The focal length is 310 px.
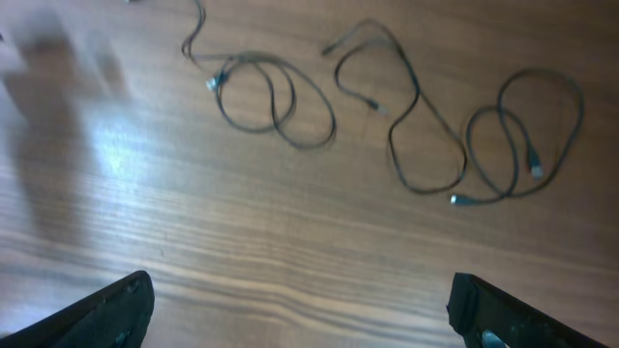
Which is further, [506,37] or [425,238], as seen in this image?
[506,37]

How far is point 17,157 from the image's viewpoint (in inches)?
16.99

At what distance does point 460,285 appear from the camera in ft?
0.306

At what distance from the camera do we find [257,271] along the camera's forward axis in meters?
0.421

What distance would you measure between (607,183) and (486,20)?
325 mm

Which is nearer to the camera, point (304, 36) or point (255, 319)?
point (255, 319)

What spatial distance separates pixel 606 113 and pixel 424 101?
0.310m

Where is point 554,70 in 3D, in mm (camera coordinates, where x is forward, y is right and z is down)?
(525, 419, -174)

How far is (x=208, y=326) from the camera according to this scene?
402 millimetres

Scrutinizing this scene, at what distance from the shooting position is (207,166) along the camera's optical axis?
1.467 feet

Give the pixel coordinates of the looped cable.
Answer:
(276,101)

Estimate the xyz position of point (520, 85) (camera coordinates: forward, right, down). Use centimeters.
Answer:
(51.3, 35.4, -14.5)

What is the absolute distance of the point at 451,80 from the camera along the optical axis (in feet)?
1.661

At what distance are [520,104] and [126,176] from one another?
0.615 meters

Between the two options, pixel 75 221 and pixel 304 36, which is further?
pixel 304 36

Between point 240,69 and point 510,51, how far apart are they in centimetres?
45.2

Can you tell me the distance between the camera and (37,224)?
414mm

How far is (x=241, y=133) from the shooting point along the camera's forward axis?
0.462 meters
